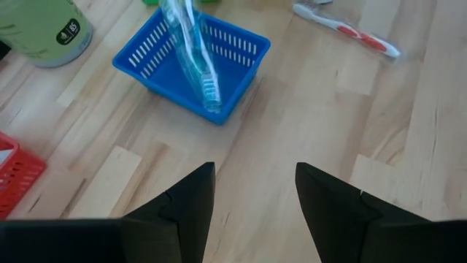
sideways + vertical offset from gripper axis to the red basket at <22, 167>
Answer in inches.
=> 9.7 in to the left, then 2.7 in down
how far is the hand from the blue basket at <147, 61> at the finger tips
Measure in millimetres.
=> 262 mm
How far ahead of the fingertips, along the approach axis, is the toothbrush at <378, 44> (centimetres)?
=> 23.8 cm
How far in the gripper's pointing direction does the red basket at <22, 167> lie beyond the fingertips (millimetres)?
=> 131 mm
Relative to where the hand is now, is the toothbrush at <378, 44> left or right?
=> Right
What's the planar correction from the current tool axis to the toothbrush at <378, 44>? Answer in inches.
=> 7.1 in to the right, then 2.4 in up
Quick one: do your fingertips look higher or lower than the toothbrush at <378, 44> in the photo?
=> Lower
